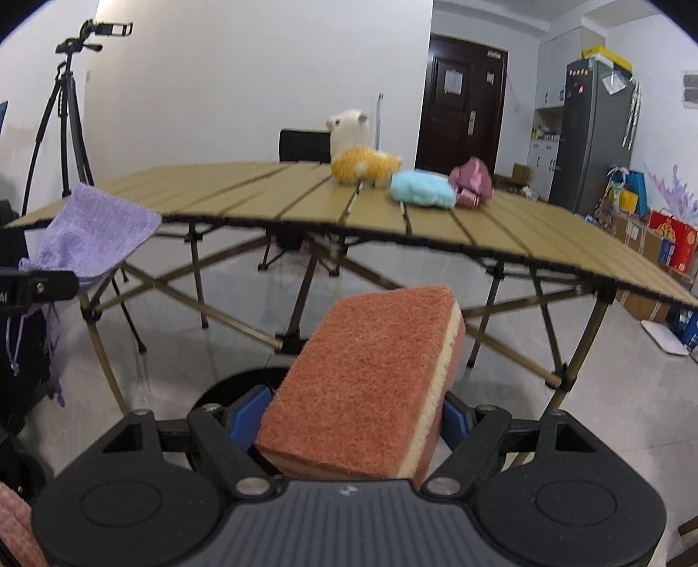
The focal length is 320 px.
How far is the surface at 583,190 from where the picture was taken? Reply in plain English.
The distance between the camera and the surface at 583,190 comes out to 203.9 centimetres.

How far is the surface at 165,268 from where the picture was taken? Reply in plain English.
The distance between the camera and the surface at 165,268 comes out to 129.8 centimetres.

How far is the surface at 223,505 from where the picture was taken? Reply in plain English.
The distance between the camera and the surface at 223,505 comes out to 5.0 centimetres.

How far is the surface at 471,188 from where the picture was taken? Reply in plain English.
The distance between the camera and the surface at 471,188 comes out to 38.9 centimetres.

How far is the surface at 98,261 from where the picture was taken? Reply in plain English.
The distance between the camera and the surface at 98,261 comes out to 18.4 centimetres.

